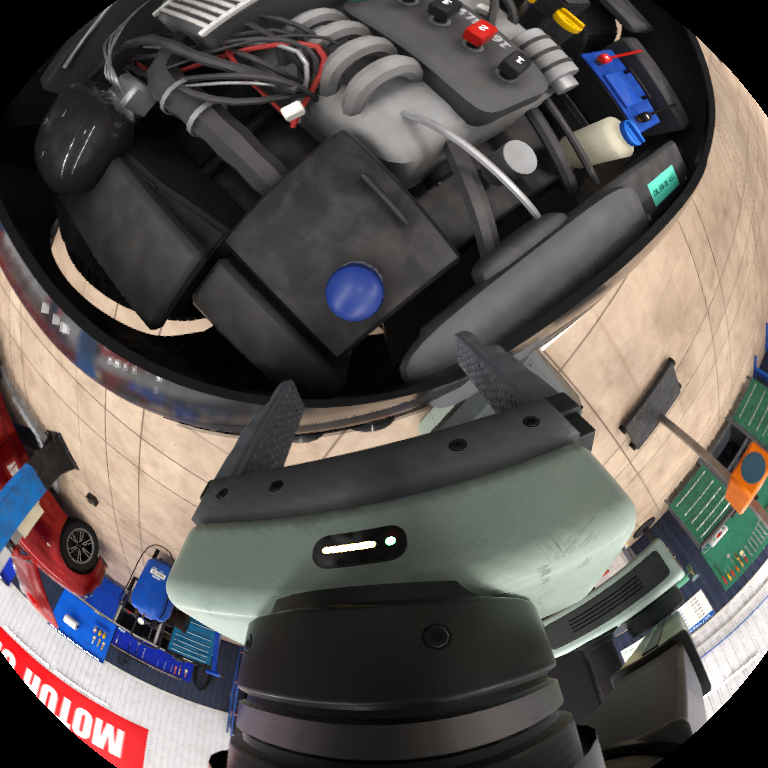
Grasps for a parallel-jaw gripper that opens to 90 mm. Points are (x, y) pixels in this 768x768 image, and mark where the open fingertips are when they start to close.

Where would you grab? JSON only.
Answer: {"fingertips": [[323, 277], [386, 304]]}

